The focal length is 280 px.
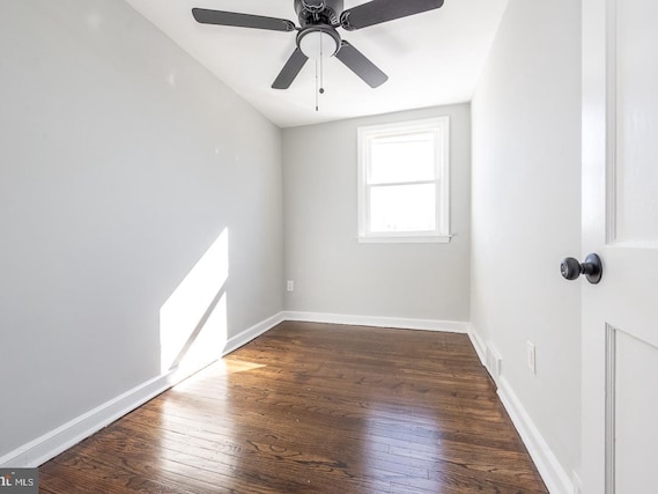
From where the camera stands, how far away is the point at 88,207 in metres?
1.40

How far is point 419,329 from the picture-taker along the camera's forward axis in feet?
9.78

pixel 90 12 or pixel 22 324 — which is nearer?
pixel 22 324

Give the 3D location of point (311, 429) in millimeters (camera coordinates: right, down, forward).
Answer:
(-88, 933, 1415)

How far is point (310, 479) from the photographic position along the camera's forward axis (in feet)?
3.68

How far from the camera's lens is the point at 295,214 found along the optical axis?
3393 mm

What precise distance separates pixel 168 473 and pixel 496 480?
4.41 feet

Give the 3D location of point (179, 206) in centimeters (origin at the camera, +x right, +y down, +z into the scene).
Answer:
(-105, -29, 194)

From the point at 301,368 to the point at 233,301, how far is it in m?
0.89

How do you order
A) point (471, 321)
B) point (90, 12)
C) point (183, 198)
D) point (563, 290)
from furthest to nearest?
1. point (471, 321)
2. point (183, 198)
3. point (90, 12)
4. point (563, 290)

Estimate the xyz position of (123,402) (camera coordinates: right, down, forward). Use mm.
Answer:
(-1160, 872, 1559)

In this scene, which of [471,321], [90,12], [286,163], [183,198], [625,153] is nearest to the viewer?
[625,153]

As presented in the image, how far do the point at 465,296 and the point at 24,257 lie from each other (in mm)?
3250

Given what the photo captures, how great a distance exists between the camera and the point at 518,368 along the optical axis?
1454 mm

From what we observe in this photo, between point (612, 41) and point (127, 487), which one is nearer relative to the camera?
point (612, 41)

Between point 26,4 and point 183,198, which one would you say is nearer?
point 26,4

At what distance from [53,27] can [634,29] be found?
82.4 inches

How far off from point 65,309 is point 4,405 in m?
0.40

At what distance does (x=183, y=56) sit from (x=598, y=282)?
2.57 meters

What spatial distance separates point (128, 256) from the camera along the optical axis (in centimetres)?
159

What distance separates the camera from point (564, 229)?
1.00 m

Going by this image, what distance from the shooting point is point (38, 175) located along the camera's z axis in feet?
4.00

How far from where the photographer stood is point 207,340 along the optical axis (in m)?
2.19
